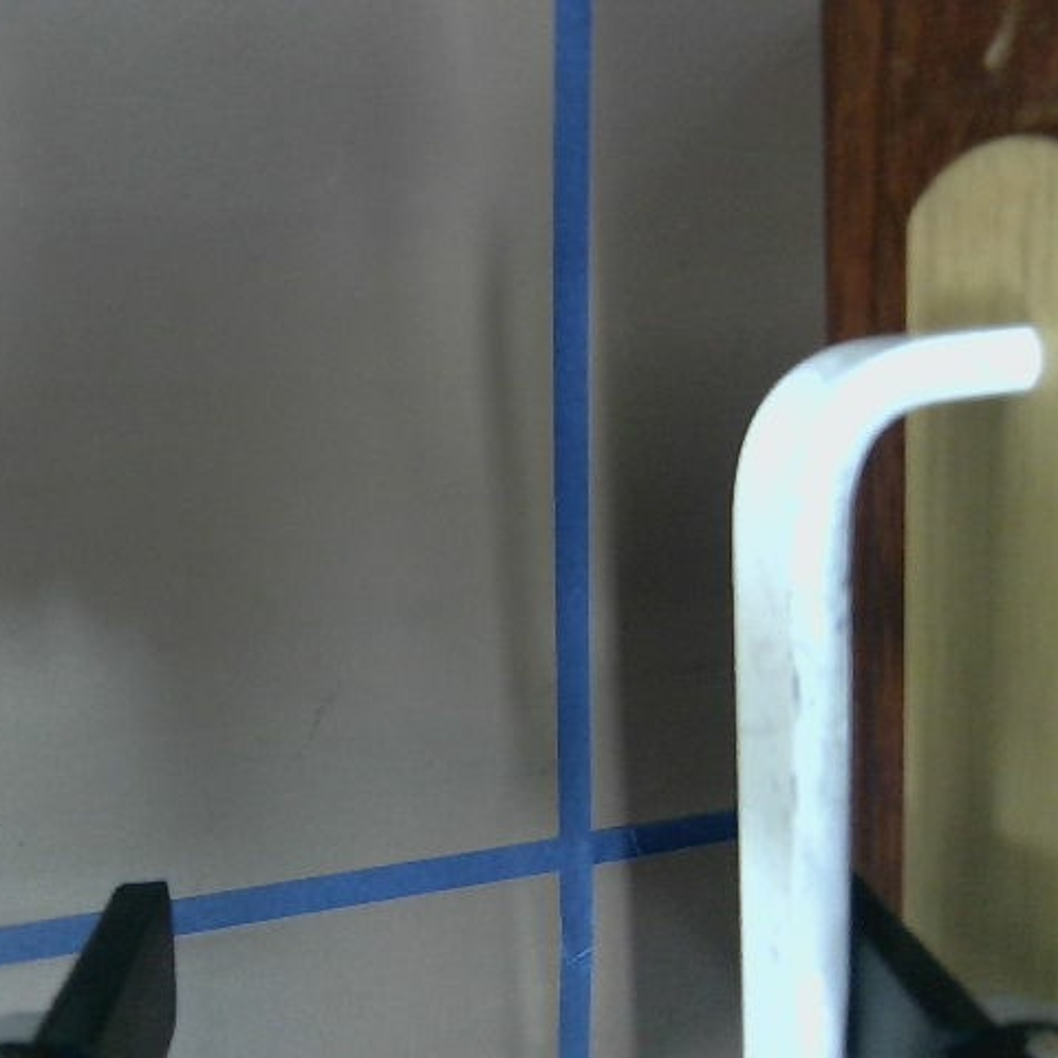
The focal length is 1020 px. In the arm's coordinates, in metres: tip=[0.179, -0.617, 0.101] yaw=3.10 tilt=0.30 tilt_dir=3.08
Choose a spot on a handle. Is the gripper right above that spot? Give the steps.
Handle: pixel (785, 730)
Going straight down, the gripper lands at: (320, 707)
Gap right in the image ≈ 0.030 m
Gap up in the image ≈ 0.034 m, ignoring height (the point only appears below the landing spot because of the viewpoint)
Image right, in the arm's axes = (cos(yaw), sin(yaw)) = (cos(3.10), sin(3.10)) = (-0.999, 0.042)
Image up, in the arm's axes = (-sin(yaw), cos(yaw)) = (-0.042, -0.999)
Move = gap right × image right + gap up × image up = 0.030 × (-0.999, 0.042) + 0.034 × (-0.042, -0.999) = (-0.031, -0.033) m
Goal = tip + move = (0.179, -0.617) + (-0.031, -0.033) = (0.148, -0.650) m
Distance to move = √((-0.031)² + (-0.033)²) = 0.045 m
Lined up (within 0.02 m)? 0.045 ≥ 0.02, so no
